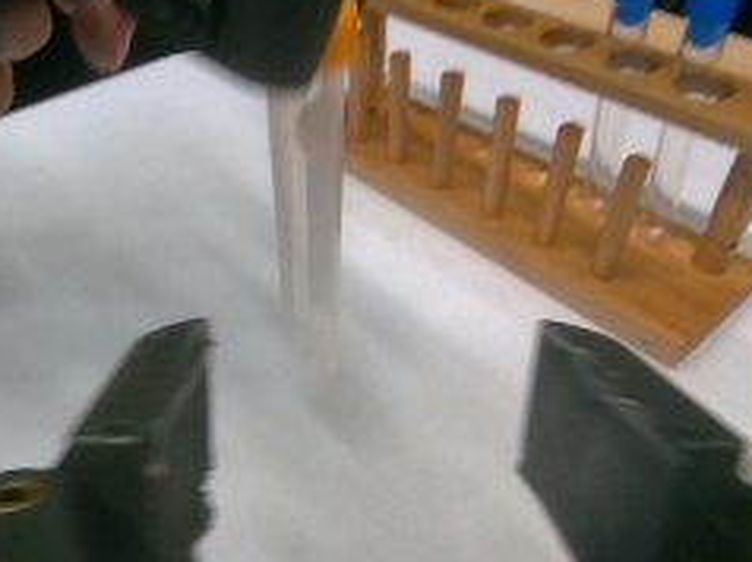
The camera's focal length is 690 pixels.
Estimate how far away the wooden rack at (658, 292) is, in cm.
27.8
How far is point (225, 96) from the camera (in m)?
0.450
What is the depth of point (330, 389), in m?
0.278
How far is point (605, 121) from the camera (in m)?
0.291
